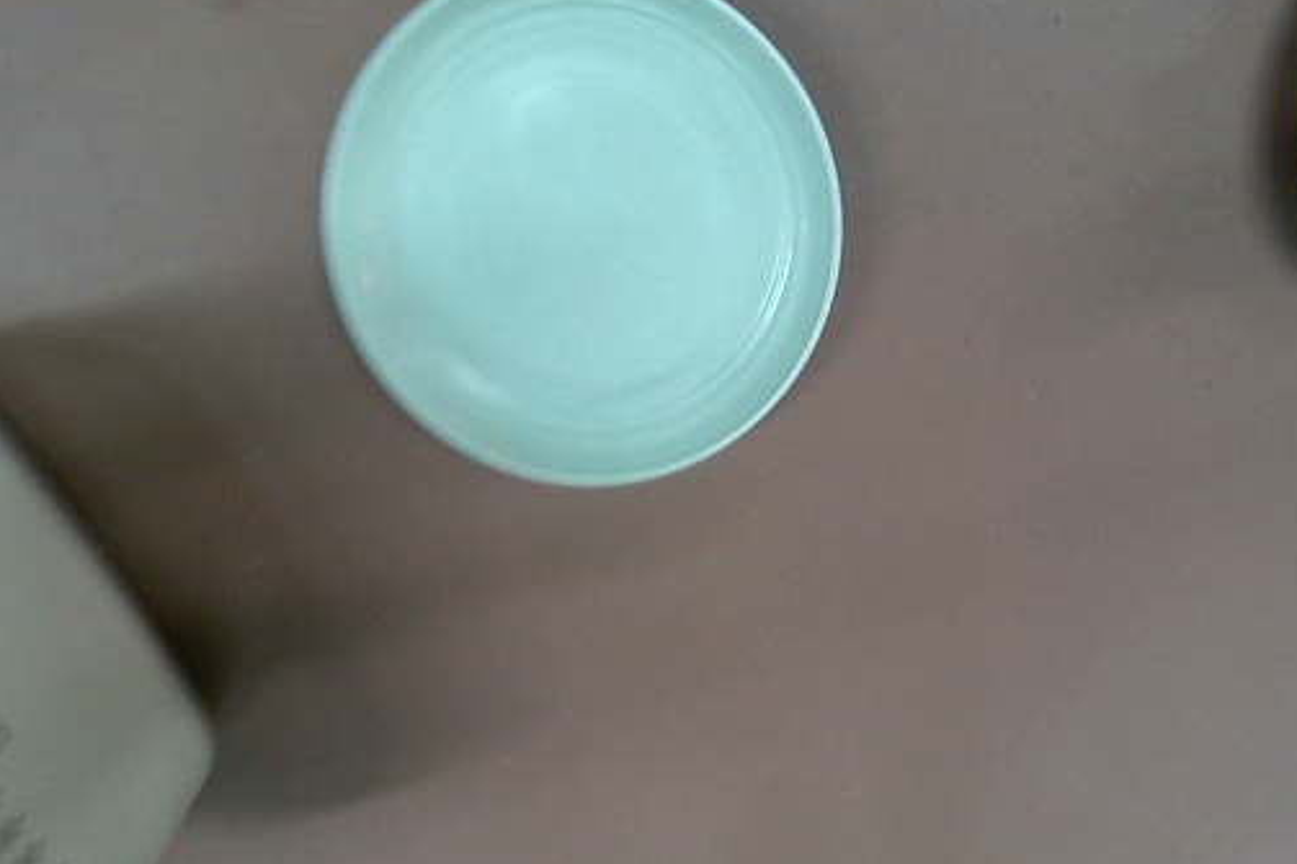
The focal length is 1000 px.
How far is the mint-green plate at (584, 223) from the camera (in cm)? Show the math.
Actual span ≈ 20.0 cm
Opposite edges: (323, 219), (839, 219)
Span in the image = 839 - 323 = 516 px
Depth = focal length × actual span / span in the image = 1000 × 20.0 / 516 = 38.8 cm
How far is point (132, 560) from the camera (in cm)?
46.9
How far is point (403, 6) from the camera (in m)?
0.367
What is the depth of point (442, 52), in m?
0.363
